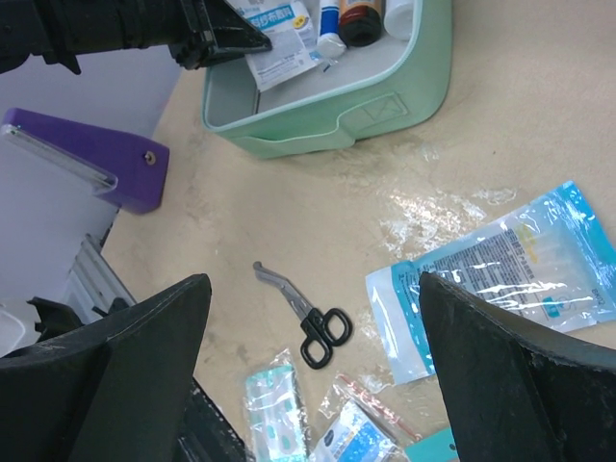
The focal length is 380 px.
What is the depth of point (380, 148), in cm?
37.0
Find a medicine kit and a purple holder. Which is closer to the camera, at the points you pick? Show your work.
Medicine kit: pixel (386, 86), depth: about 29.4 cm
Purple holder: pixel (125, 154), depth: about 54.7 cm
Depths: 29.4 < 54.7
Closer to the camera: medicine kit
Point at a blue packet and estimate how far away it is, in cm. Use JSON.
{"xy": [542, 262], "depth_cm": 26.7}
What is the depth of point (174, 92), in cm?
63.7
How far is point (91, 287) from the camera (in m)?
0.651
